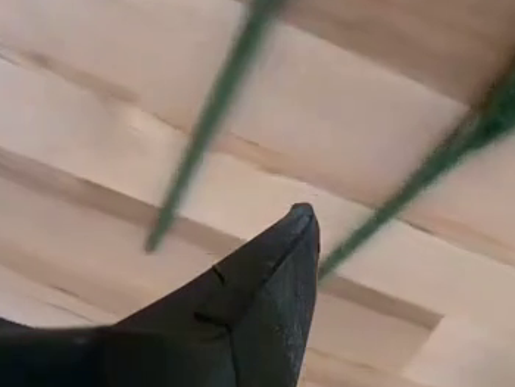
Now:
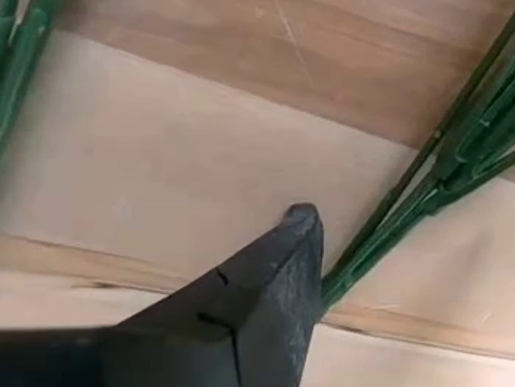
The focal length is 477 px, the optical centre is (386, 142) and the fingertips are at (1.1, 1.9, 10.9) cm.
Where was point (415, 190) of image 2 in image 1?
[467, 135]
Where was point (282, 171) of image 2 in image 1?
[389, 112]
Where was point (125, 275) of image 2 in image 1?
[289, 167]
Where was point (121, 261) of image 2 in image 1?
[288, 159]
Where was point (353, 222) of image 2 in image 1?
[426, 151]
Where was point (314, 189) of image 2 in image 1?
[405, 126]
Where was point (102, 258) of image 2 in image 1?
[278, 154]
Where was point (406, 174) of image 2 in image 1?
[462, 122]
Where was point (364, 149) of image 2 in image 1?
[438, 104]
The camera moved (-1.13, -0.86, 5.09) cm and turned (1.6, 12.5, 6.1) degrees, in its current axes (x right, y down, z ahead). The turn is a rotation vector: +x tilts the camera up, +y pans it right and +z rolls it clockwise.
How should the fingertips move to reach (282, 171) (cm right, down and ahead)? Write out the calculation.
Same point in image 1: (389, 112)
Lens distortion: small
With the camera's turn undone = (389, 112) rotated by (-1.6, -12.5, -6.1) degrees = (281, 130)
Disparity in y = 130 - 171 = -41 px
Pixels from centre = 130 - 142 = -12 px
Depth = (focal length × move down - pixels from centre × move ahead) / disparity = (477 × (-0.86) - (-12) × 5.09) / (-41) = (-410.22 - (-61.08)) / (-41) = -349.14 / (-41) = 8.5 cm
Right of the camera = (x - centre x) × depth / focal length = (282 - 386) × 8.5 / 477 = -1.9 cm
Down from the camera = (y - centre y) × depth / focal length = (171 - 142) × 8.5 / 477 = 0.5 cm
From the fingertips = (right, down, depth) - fingertips = (-1.9, 0.5, 8.5) - (1.1, 1.9, 10.9) = (-3.0, -1.4, -2.4) cm
Would closing now pinch that exact spot? no
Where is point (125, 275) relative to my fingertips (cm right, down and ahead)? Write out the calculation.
Same point in image 1: (289, 167)
Lens distortion: small
With the camera's turn undone = (289, 167) rotated by (-1.6, -12.5, -6.1) degrees = (178, 199)
Disparity in y = 199 - 275 = -76 px
Pixels from centre = 199 - 142 = 57 px
Depth = (focal length × move down - pixels from centre × move ahead) / disparity = (477 × (-0.86) - 57 × 5.09) / (-76) = (-410.22 - 290.13) / (-76) = -700.35 / (-76) = 9.2 cm
Right of the camera = (x - centre x) × depth / focal length = (125 - 386) × 9.2 / 477 = -5.0 cm
Down from the camera = (y - centre y) × depth / focal length = (275 - 142) × 9.2 / 477 = 2.6 cm
From the fingertips = (right, down, depth) - fingertips = (-5.0, 2.6, 9.2) - (1.1, 1.9, 10.9) = (-6.1, 0.7, -1.7) cm
Would closing now pinch that exact spot? no
